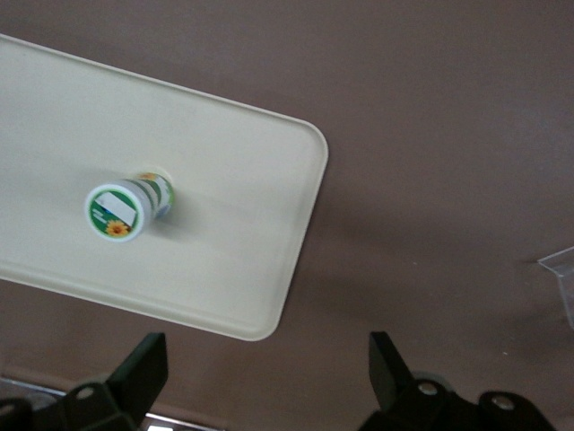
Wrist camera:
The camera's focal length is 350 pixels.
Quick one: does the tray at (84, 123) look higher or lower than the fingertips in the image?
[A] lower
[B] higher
[B]
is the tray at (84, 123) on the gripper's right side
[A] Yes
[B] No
[B]
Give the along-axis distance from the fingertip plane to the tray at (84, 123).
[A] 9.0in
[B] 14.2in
[A]
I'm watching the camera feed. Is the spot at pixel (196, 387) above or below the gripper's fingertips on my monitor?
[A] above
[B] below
[B]
